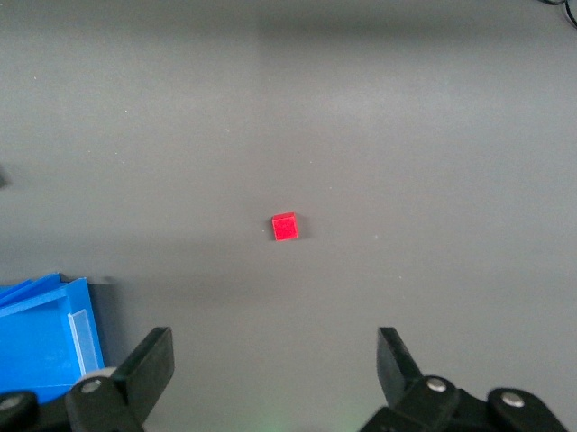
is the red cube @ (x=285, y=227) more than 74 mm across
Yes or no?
no
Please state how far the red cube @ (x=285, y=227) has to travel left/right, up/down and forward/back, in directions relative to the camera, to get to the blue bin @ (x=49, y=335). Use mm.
425 mm left, 196 mm down, 60 mm forward
